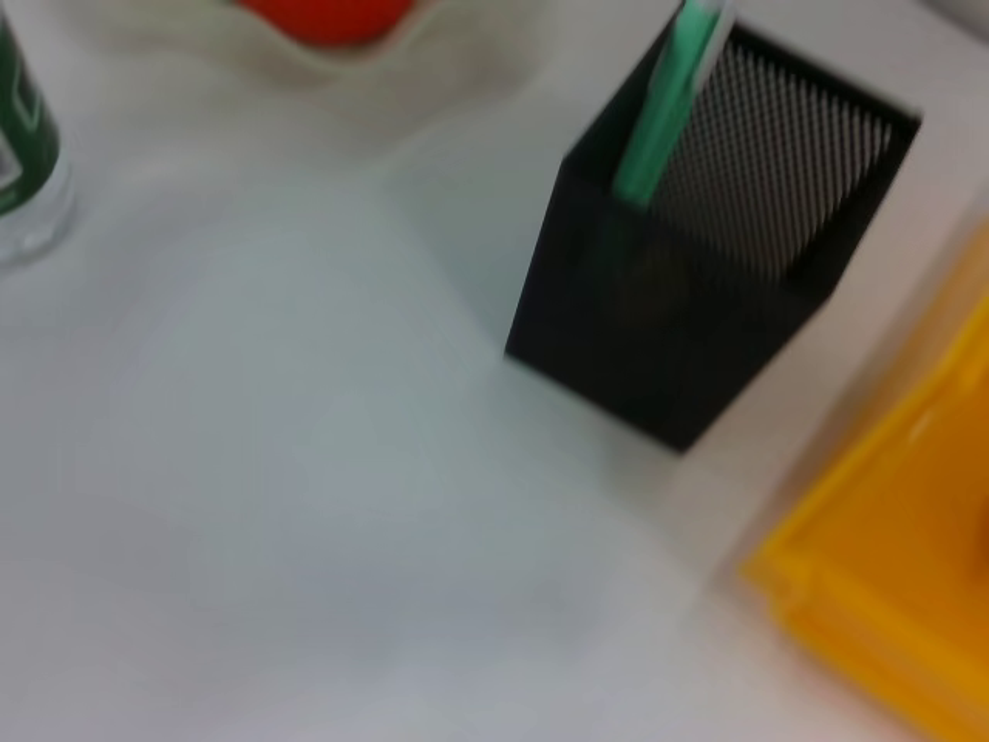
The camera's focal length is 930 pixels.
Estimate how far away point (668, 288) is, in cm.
24.5
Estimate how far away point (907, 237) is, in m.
0.369
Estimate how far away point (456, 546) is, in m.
0.293
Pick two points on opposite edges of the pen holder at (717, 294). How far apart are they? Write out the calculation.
Real span ≈ 12.4 cm
Edges: (593, 403), (799, 54)
Span in pixels = √((799 − 593)² + (403 − 54)²) = 405 px
